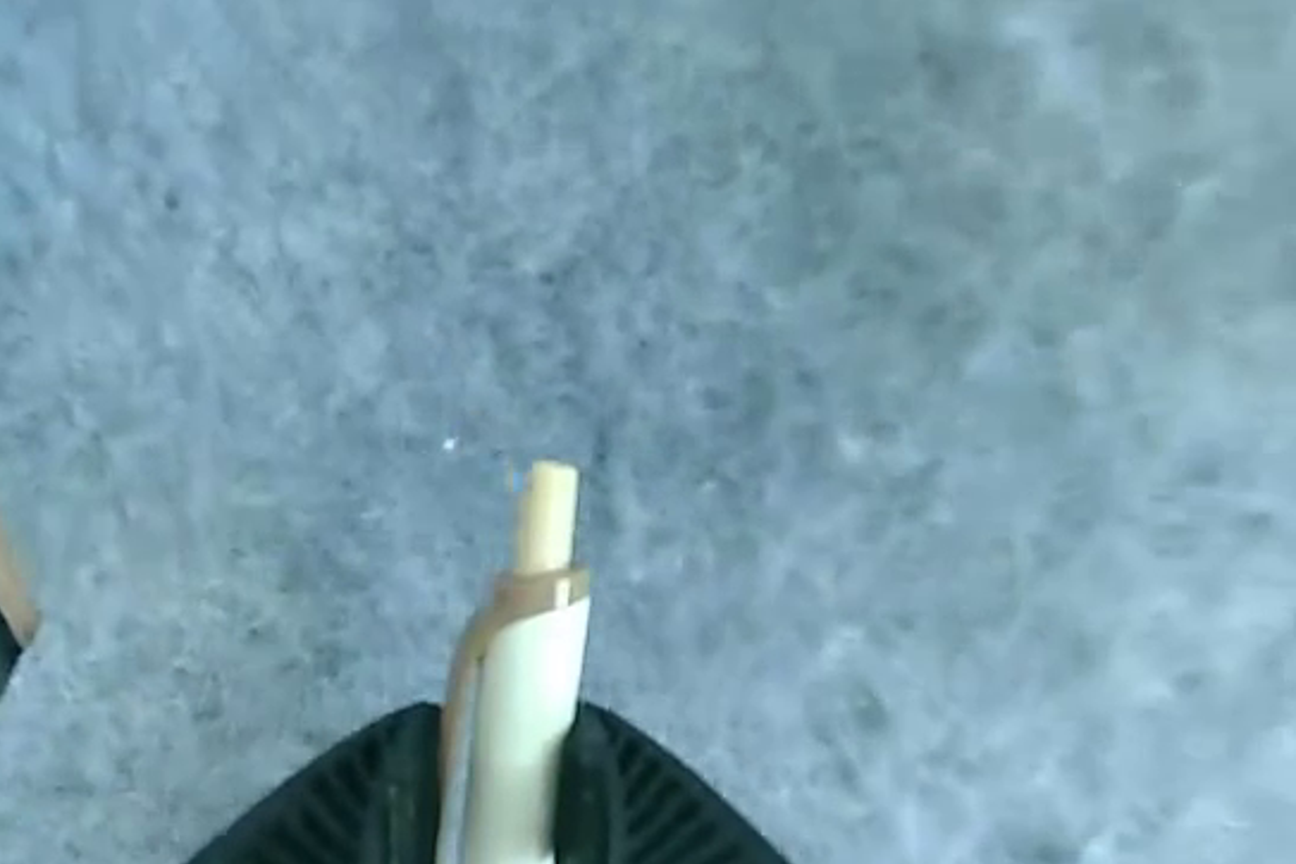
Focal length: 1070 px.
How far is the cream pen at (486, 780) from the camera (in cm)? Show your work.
Real span ≈ 1.4 cm
Endpoints: (440, 774), (556, 790)
Span in the image = sqrt((556 - 440)^2 + (790 - 774)^2) = 117 px
Depth = focal length * real span / span in the image = 1070 * 1.4 / 117 = 12.8 cm
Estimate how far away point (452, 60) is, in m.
0.132
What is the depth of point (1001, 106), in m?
0.133
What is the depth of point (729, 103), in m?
0.133
